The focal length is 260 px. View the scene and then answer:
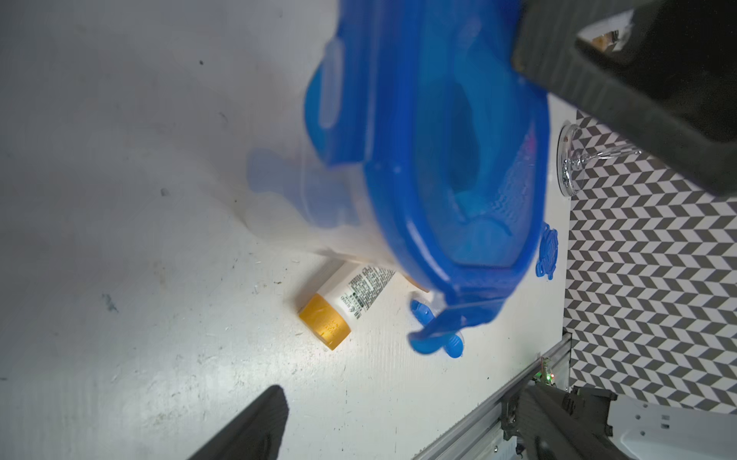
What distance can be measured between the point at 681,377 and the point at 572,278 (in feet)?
0.88

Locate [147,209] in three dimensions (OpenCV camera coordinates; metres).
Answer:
(-0.125, -0.017, 0.133)

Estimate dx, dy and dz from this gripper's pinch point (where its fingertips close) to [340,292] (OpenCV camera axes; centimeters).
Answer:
(-3.5, -1.8, 9.3)

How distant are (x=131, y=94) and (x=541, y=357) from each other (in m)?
0.68

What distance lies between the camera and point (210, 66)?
148mm

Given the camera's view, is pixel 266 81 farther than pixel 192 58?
Yes

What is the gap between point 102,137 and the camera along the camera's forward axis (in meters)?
0.12

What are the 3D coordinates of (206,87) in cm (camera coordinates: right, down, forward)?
(-10.5, -8.4, 14.7)

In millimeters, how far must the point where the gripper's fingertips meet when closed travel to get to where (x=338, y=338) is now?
104

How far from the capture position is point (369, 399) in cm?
23.8

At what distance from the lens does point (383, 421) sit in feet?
0.82

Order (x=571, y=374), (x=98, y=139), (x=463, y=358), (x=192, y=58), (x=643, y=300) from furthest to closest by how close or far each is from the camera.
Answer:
(x=571, y=374) → (x=643, y=300) → (x=463, y=358) → (x=192, y=58) → (x=98, y=139)

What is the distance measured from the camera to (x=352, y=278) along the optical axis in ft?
0.64

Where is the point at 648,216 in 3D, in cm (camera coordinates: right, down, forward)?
(58.4, -6.3, 58.2)

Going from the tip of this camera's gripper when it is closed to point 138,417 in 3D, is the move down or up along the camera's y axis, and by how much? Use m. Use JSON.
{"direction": "down", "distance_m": 0.033}

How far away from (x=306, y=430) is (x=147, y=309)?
0.13 m

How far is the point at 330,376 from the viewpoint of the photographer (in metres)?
0.21

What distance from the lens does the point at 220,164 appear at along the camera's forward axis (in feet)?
0.50

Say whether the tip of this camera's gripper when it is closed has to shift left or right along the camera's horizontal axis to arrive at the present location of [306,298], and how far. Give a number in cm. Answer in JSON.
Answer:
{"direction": "left", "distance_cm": 6.2}

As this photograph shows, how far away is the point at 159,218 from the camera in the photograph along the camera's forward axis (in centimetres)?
13.6

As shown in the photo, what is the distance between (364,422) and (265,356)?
4.65 inches

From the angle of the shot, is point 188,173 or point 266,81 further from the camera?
point 266,81

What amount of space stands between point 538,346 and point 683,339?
1.038 feet

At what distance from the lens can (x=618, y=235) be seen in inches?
24.33

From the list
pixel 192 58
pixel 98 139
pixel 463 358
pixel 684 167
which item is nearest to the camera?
pixel 684 167

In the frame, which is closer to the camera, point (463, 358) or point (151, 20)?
point (151, 20)

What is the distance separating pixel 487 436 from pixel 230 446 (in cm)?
43.8
